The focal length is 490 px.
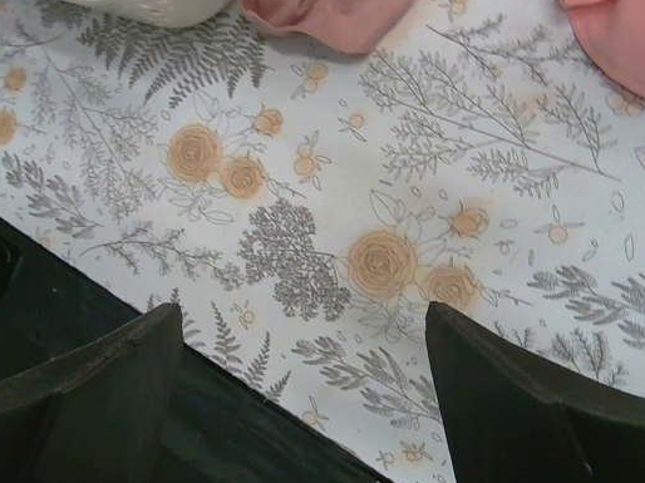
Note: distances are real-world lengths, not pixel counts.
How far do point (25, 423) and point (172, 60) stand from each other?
321 millimetres

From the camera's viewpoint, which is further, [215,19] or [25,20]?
[25,20]

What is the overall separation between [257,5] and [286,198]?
124mm

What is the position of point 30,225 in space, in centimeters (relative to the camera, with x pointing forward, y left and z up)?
(36.6, 22.2, 1.2)

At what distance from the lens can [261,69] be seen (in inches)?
12.73

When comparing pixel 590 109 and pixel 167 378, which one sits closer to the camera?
pixel 167 378

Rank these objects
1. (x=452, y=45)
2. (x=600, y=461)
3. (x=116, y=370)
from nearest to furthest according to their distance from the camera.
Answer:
(x=600, y=461)
(x=116, y=370)
(x=452, y=45)

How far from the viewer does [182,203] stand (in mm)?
333

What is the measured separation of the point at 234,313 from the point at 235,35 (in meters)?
0.185

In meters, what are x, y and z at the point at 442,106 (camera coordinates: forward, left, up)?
(0.291, -0.070, 0.079)

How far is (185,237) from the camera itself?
0.330m

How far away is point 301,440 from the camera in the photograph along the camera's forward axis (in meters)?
0.302

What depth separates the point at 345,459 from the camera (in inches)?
11.57

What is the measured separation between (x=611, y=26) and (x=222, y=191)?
23.4 cm

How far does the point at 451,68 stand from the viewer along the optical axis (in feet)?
0.955

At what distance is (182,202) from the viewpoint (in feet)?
1.091

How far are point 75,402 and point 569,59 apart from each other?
11.47 inches

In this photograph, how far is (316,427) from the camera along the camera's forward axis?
0.974ft

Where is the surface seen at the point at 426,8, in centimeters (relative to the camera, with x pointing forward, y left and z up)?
(29.7, -6.2, 13.9)

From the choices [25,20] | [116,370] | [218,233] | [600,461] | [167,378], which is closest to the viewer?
[600,461]

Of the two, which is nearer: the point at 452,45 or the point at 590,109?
the point at 590,109

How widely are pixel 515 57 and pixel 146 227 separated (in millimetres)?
256

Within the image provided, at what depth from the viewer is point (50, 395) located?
77mm
